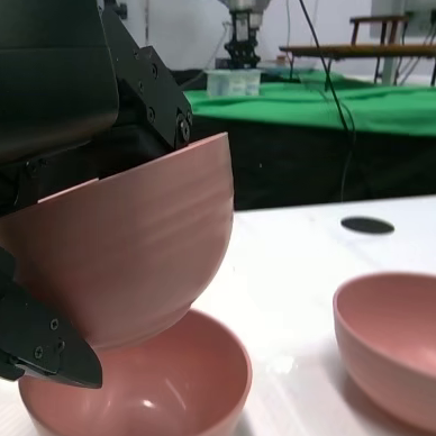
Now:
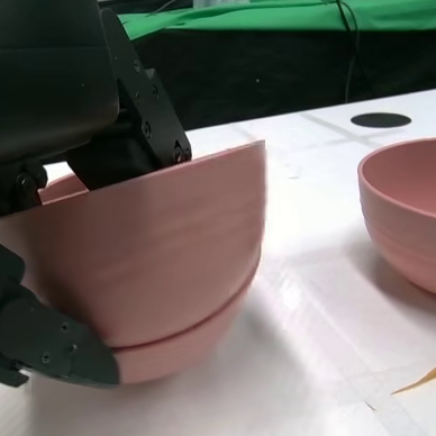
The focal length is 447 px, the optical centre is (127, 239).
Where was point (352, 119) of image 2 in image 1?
[342, 221]
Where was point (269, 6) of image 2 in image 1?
[276, 100]
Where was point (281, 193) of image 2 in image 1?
[271, 294]
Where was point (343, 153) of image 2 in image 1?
[330, 257]
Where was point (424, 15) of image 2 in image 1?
[415, 122]
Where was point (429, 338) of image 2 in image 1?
out of view
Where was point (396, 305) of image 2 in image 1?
[359, 419]
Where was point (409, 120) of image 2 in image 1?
[392, 228]
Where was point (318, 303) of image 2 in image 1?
[293, 411]
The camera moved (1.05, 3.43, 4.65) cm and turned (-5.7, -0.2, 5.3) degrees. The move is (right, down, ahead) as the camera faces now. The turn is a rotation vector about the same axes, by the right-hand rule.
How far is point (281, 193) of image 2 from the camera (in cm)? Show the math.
Same point in image 1: (271, 294)
Lens distortion: small
Without the rotation = (271, 294) rotated by (5.7, 0.2, -5.3) degrees = (274, 236)
Disparity in y = 236 - 193 = 43 px
Pixels from centre = 236 - 239 = -3 px
Depth = (focal length * move down - pixels from centre * move ahead) / disparity = (447 * 3.43 - (-3) * 4.65) / 43 = (1533.21 - (-13.95)) / 43 = 1547.16 / 43 = 36.0 cm
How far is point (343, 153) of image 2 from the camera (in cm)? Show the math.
Same point in image 1: (330, 257)
Lens distortion: small
Without the rotation = (330, 257) rotated by (5.7, 0.2, -5.3) degrees = (331, 194)
Disparity in y = 194 - 153 = 41 px
Pixels from centre = 194 - 239 = -45 px
Depth = (focal length * move down - pixels from centre * move ahead) / disparity = (447 * 3.43 - (-45) * 4.65) / 41 = (1533.21 - (-209.25)) / 41 = 1742.46 / 41 = 42.5 cm
